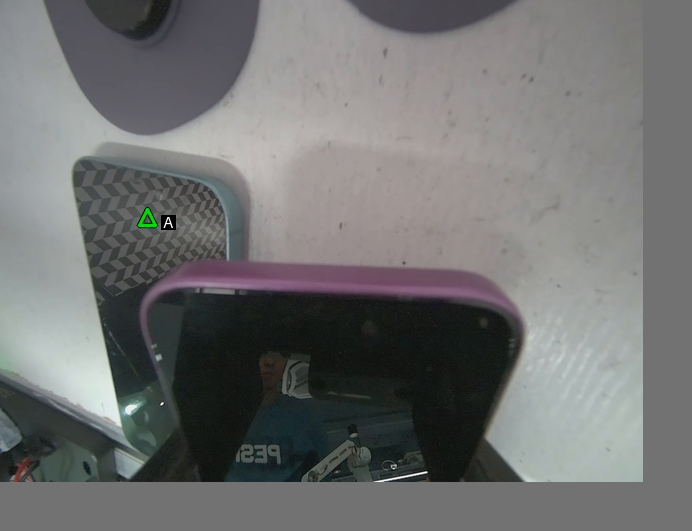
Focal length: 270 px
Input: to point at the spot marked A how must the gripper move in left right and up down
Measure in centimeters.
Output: 6.5 centimeters to the left and 5.2 centimeters up
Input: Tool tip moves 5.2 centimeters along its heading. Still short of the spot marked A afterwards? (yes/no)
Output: no
